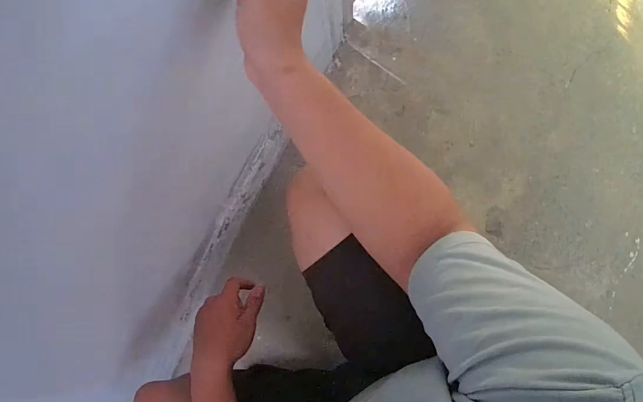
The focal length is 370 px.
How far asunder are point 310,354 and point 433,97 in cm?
63.6

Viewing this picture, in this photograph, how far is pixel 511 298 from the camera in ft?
0.703

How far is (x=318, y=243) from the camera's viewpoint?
39.5 cm

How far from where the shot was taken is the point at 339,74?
805 mm

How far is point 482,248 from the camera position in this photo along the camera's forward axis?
27.1cm

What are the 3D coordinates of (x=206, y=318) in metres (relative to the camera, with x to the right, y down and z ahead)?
(-0.151, 0.153, 0.441)

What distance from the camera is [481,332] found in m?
0.205

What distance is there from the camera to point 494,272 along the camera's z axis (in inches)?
9.60

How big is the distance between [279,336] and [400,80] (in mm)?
649

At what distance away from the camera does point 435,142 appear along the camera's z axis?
78.2 centimetres

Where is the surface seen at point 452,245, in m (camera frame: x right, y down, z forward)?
(0.107, 0.038, 0.287)

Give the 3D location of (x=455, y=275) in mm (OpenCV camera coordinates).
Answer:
(98, 57, 257)

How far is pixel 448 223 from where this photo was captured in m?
0.317

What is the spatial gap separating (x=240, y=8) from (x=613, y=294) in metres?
1.019

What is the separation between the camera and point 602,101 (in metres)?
0.734
